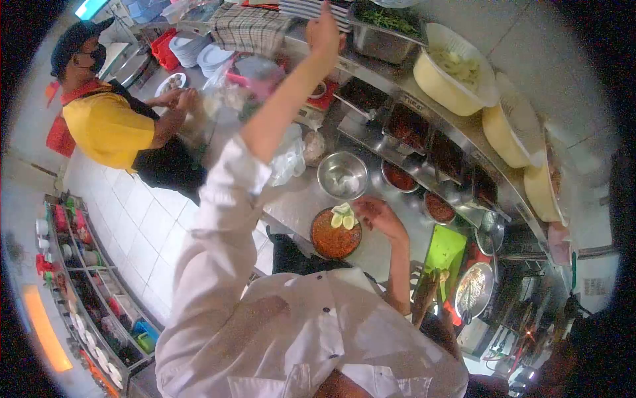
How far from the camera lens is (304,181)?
0.767m

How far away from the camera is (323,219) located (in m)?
0.704

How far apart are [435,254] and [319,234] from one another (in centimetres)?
49.3

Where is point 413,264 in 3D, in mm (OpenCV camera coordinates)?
(398, 257, 723)

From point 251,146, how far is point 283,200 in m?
0.472

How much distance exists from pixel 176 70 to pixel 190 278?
1.298 metres

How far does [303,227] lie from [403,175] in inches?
16.27

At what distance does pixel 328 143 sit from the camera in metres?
0.727

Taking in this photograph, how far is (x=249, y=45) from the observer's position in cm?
41.3

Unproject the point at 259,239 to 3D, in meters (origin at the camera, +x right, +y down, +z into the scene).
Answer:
(-0.426, 0.312, 1.557)

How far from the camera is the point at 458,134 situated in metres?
0.338

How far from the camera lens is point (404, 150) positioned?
0.616 metres

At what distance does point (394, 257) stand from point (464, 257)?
569 mm

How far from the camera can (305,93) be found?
0.292m

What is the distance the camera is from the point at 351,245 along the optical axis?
69.5cm

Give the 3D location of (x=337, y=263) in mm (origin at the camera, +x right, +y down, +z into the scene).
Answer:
(86, 228, 703)

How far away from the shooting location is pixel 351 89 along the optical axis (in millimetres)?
586

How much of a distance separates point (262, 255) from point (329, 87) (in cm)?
126.0
